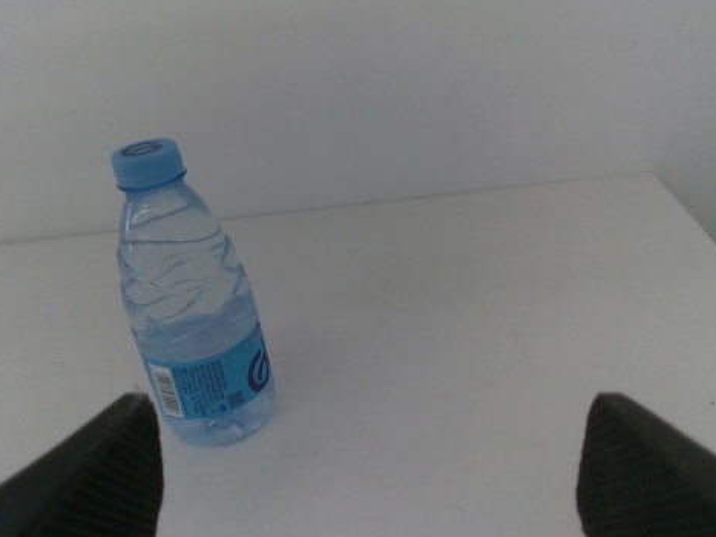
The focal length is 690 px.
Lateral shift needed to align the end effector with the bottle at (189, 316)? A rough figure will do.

Left by 0.08 meters.

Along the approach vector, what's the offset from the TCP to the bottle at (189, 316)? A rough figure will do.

0.21 meters.

